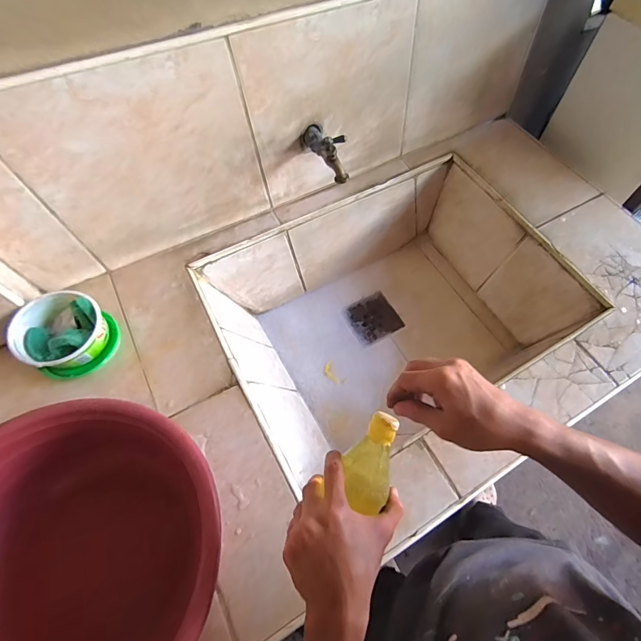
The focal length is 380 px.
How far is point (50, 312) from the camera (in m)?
0.526
